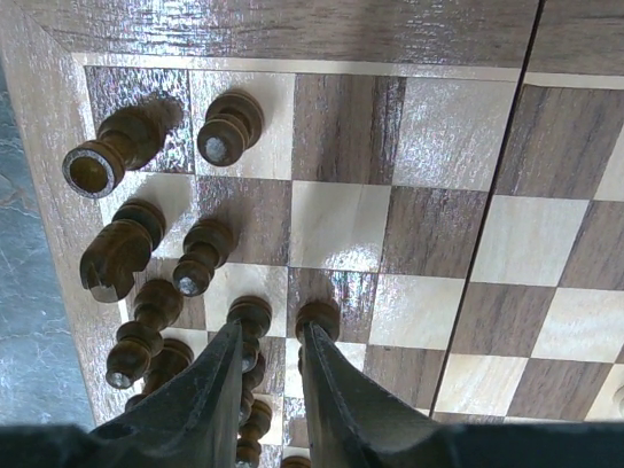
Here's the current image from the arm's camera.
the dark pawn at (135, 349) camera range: 149 millimeters.
